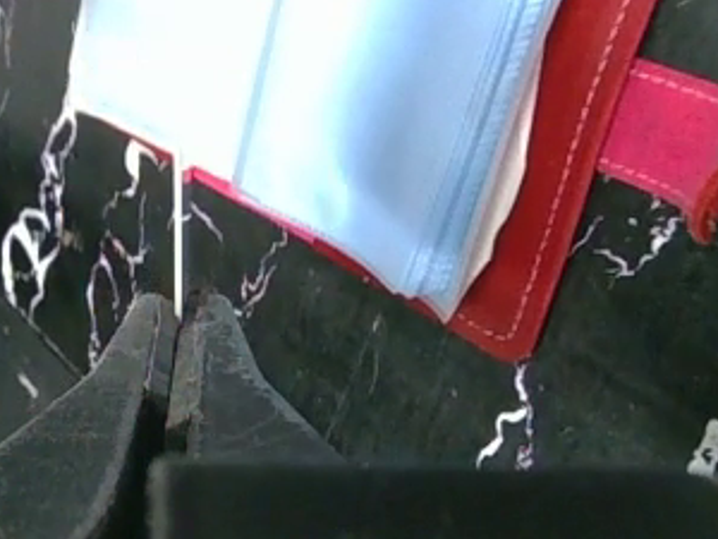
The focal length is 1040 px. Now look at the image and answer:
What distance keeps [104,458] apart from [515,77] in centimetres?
12.8

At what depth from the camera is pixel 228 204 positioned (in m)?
0.262

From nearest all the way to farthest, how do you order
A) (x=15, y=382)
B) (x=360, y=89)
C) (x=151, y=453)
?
(x=151, y=453) < (x=360, y=89) < (x=15, y=382)

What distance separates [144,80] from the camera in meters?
0.269

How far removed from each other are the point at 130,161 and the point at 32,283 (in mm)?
66

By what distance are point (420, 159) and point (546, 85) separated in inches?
1.12

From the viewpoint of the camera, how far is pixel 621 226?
19.7 cm

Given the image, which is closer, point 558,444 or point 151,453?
point 151,453

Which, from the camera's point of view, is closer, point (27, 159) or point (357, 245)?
point (357, 245)

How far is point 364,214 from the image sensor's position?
0.221m

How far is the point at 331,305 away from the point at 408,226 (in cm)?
4.0

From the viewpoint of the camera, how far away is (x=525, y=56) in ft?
0.621

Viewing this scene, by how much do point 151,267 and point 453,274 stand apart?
0.110 m

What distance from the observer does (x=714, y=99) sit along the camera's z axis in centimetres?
18.0

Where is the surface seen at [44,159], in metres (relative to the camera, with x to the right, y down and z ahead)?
(-0.098, -0.034, 0.313)

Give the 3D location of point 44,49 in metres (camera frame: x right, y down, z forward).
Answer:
(-0.097, -0.068, 0.306)

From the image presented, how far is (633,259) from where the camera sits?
196mm

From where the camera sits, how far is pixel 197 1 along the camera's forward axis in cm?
24.9

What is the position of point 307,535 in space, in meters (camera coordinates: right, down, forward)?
(-0.002, 0.008, 0.033)

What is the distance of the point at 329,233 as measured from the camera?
0.230 m

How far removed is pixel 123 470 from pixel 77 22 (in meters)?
0.235

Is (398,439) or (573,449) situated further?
(398,439)

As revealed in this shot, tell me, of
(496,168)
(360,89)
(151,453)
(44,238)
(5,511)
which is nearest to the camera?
(5,511)
